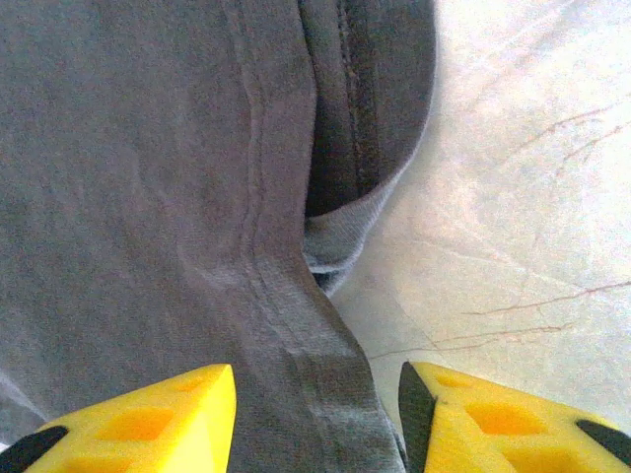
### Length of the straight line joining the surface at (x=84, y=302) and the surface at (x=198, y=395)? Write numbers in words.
Eleven centimetres.

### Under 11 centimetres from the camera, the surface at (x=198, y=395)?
Yes.

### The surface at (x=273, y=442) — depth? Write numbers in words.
Twelve centimetres.

